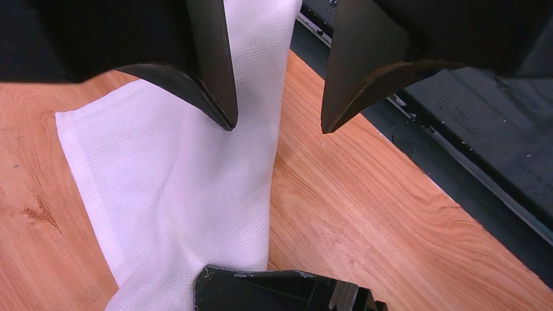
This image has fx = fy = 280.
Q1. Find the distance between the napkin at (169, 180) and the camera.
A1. 17.9 cm

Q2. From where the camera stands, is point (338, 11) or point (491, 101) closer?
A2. point (338, 11)

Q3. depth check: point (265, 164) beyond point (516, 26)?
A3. yes

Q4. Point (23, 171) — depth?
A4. 17.8 cm

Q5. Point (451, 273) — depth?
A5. 17.5 cm

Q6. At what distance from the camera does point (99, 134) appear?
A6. 18.8 cm

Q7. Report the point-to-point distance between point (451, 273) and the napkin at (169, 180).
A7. 18.9 cm

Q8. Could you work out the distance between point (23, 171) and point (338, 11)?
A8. 21.1 cm

